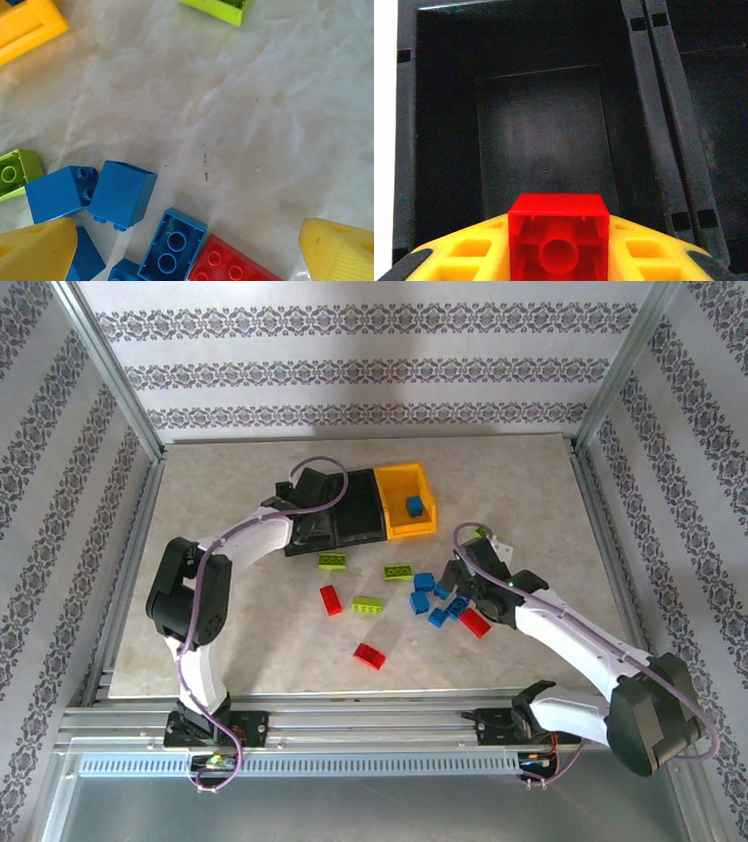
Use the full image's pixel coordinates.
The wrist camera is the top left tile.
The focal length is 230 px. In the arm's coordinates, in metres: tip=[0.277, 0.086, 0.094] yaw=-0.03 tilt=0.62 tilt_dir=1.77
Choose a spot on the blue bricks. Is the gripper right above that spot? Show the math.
Blue bricks: at (122, 193)
Spot straight below the gripper: (205, 205)
Error right in the picture ≈ -0.053 m
Error up in the picture ≈ 0.010 m
Picture right, in the arm's axes = (cos(yaw), sin(yaw)) = (cos(-0.03), sin(-0.03)) = (1.000, -0.030)
Picture up, in the arm's axes = (-sin(yaw), cos(yaw)) = (0.030, 1.000)
Move = error right * picture right + error up * picture up = -0.053 * (1.000, -0.030) + 0.010 * (0.030, 1.000) = (-0.053, 0.012) m
Goal = tip + move = (0.277, 0.086) + (-0.053, 0.012) = (0.224, 0.098) m
Distance to move = sqrt((-0.053)^2 + 0.012^2) = 0.054 m
Lined up (within 0.02 m)? 0.054 >= 0.02, so no
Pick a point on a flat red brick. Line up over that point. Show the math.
Flat red brick: at (228, 267)
Spot straight below the gripper: (205, 205)
Error right in the picture ≈ 0.016 m
Error up in the picture ≈ -0.039 m
Picture right, in the arm's axes = (cos(yaw), sin(yaw)) = (cos(-0.03), sin(-0.03)) = (1.000, -0.030)
Picture up, in the arm's axes = (-sin(yaw), cos(yaw)) = (0.030, 1.000)
Move = error right * picture right + error up * picture up = 0.016 * (1.000, -0.030) + (-0.039) * (0.030, 1.000) = (0.015, -0.039) m
Goal = tip + move = (0.277, 0.086) + (0.015, -0.039) = (0.292, 0.047) m
Distance to move = sqrt(0.015^2 + (-0.039)^2) = 0.042 m
Lined up already (within 0.02 m)? 0.042 >= 0.02, so no
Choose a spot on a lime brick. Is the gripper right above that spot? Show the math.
Lime brick: at (14, 173)
Spot straight below the gripper: (205, 205)
Error right in the picture ≈ -0.155 m
Error up in the picture ≈ 0.025 m
Picture right, in the arm's axes = (cos(yaw), sin(yaw)) = (cos(-0.03), sin(-0.03)) = (1.000, -0.030)
Picture up, in the arm's axes = (-sin(yaw), cos(yaw)) = (0.030, 1.000)
Move = error right * picture right + error up * picture up = -0.155 * (1.000, -0.030) + 0.025 * (0.030, 1.000) = (-0.154, 0.030) m
Goal = tip + move = (0.277, 0.086) + (-0.154, 0.030) = (0.123, 0.116) m
Distance to move = sqrt((-0.154)^2 + 0.030^2) = 0.157 m
Lined up (within 0.02 m)? 0.157 >= 0.02, so no
